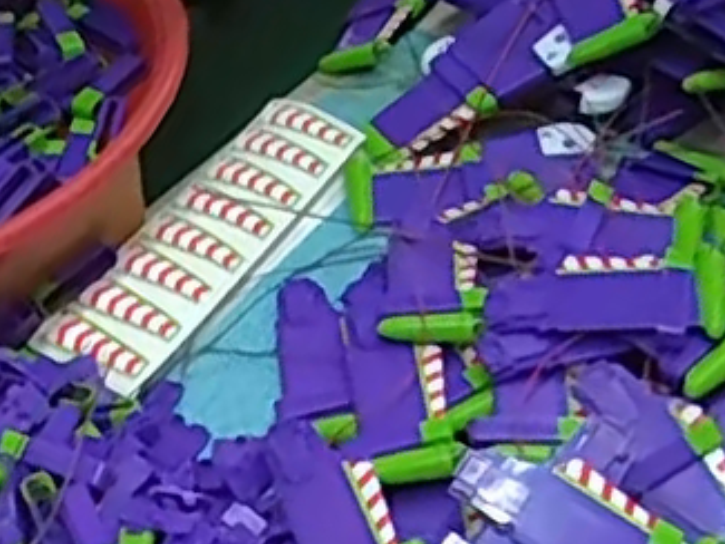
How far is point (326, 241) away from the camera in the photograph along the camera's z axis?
586 mm

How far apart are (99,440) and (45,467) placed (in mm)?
26

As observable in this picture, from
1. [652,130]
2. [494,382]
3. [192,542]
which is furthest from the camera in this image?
[652,130]

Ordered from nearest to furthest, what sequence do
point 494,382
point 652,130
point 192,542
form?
point 192,542 < point 494,382 < point 652,130

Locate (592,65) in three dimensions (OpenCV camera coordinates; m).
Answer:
(0.111, -0.101, 0.629)

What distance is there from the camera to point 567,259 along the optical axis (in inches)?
20.80

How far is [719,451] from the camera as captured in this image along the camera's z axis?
0.476 metres

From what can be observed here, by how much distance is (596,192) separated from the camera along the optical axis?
567 mm

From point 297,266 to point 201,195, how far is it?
59 mm

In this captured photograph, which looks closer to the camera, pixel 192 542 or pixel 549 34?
pixel 192 542

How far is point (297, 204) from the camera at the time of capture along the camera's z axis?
1.966ft

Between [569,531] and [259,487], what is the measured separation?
0.381ft

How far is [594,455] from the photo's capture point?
0.475 m

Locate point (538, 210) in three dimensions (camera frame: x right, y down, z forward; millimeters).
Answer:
(76, -27, 564)

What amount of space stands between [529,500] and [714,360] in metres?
0.090

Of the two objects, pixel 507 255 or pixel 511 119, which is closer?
pixel 507 255

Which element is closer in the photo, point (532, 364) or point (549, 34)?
point (532, 364)

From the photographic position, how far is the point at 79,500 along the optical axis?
448mm

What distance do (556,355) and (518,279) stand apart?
39 mm

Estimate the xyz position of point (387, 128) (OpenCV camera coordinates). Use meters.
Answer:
(0.012, -0.073, 0.643)

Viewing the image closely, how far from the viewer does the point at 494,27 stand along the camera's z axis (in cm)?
64.9

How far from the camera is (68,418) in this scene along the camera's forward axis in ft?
1.595
